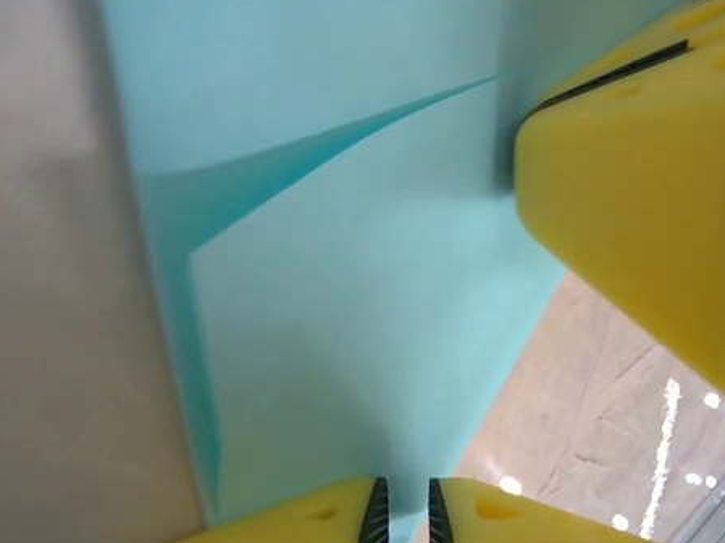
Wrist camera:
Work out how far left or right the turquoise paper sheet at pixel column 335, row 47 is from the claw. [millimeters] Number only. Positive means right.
-7
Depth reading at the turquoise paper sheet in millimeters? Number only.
63
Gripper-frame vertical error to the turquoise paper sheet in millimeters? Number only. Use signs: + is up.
+64
